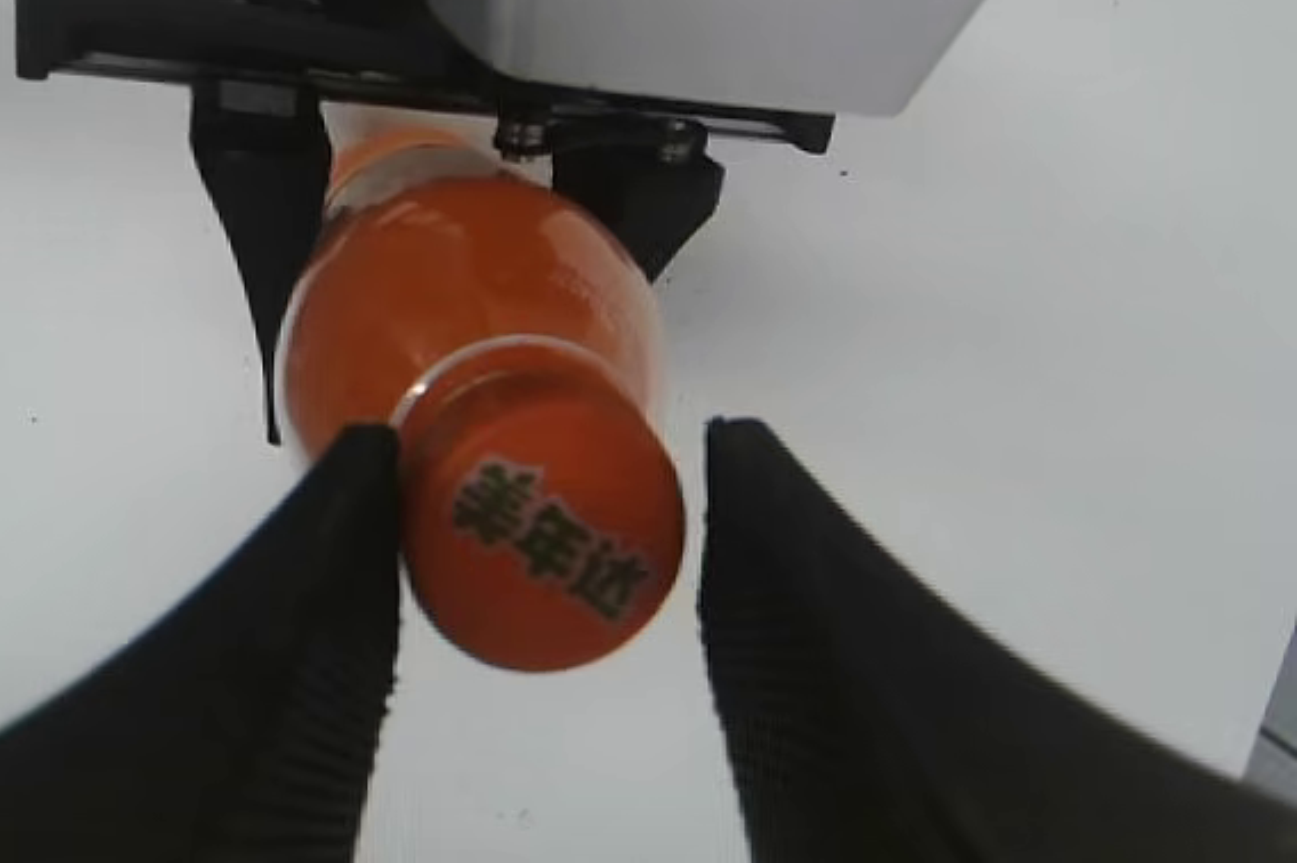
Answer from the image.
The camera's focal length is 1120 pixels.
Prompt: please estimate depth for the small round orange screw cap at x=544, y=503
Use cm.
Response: 10.7 centimeters

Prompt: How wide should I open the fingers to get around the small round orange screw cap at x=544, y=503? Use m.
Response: 0.028 meters

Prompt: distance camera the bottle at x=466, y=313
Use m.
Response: 0.141 meters

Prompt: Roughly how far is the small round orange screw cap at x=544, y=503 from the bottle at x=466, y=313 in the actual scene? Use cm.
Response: 3.9 centimeters

